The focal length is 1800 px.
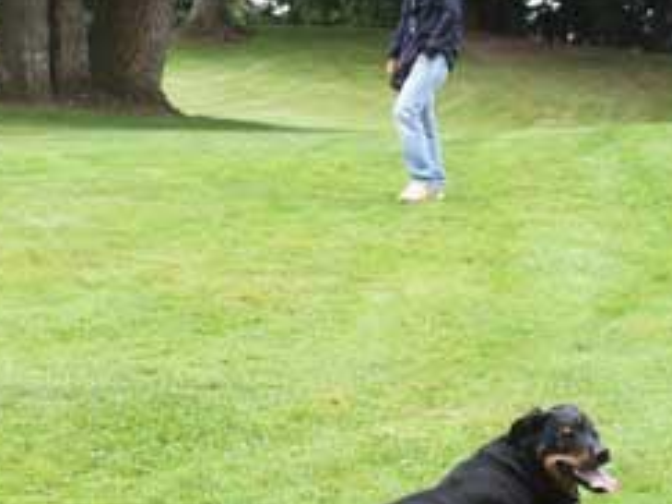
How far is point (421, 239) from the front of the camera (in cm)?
945

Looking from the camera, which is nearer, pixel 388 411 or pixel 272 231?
pixel 388 411

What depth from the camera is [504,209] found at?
10.6 meters

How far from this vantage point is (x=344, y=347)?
22.8 ft

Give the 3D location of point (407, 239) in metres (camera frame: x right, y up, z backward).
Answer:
(0.37, 0.07, -9.42)

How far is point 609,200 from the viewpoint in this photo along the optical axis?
11.0 meters

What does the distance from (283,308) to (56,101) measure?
15.7 m

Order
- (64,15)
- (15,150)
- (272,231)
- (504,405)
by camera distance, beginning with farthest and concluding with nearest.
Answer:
(64,15) → (15,150) → (272,231) → (504,405)

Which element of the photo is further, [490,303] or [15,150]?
[15,150]

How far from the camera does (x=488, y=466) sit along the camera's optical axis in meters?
4.71

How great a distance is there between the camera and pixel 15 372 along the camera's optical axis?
20.5ft

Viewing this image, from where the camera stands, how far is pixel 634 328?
7.51m

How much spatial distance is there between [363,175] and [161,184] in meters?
1.49

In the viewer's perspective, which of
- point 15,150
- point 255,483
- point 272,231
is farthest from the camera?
point 15,150

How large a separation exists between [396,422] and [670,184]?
5918mm

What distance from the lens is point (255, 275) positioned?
27.0 ft

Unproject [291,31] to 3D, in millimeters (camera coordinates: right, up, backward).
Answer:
(-1229, 6107, -49871)

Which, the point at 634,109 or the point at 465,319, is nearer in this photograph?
the point at 465,319

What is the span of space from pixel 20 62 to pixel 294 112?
13704 mm

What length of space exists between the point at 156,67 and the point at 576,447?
1954 centimetres

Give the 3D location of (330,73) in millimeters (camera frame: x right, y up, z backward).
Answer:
(-132, 4204, -42375)

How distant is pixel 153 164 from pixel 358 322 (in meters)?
5.13

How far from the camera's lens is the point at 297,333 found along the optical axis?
7.15 meters
